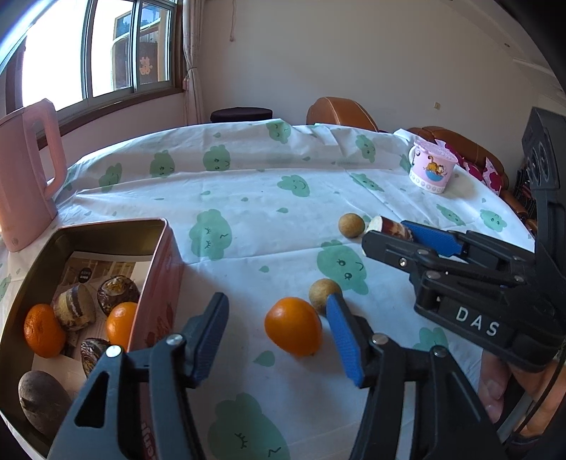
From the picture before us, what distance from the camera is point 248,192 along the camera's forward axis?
10.90 inches

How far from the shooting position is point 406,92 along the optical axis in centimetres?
185.0

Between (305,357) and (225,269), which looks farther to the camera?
(225,269)

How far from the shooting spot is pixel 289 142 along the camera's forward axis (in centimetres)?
35.6

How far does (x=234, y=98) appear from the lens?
2.04 m

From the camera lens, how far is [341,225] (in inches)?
8.58

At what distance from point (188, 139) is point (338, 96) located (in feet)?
7.50

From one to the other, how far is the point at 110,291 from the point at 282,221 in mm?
180

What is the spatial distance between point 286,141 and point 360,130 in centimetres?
18.5

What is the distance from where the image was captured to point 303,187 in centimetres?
30.3

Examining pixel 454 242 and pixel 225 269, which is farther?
pixel 225 269

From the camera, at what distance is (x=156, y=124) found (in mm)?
1442

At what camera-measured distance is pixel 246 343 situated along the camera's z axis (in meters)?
0.13

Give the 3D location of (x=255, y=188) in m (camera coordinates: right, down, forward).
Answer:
(-0.036, -0.056, 0.286)

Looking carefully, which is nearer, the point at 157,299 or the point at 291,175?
the point at 157,299

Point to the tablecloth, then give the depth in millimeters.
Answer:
(247, 198), 264 millimeters

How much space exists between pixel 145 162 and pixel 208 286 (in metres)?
0.26

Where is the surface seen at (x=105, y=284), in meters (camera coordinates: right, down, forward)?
(-0.136, 0.039, 0.122)

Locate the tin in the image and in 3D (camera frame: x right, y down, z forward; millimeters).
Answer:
(105, 227), at (-156, -5, 144)
